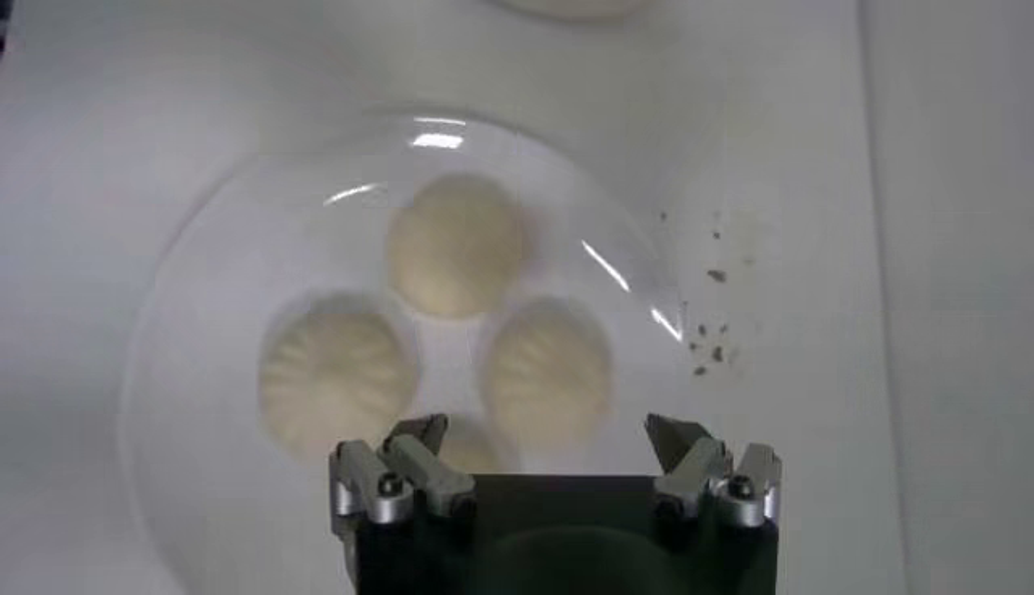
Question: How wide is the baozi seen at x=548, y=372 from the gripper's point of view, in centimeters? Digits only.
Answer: 8.2

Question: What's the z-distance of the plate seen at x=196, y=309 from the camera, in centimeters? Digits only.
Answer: 28.2

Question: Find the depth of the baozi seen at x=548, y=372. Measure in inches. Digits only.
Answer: 12.8

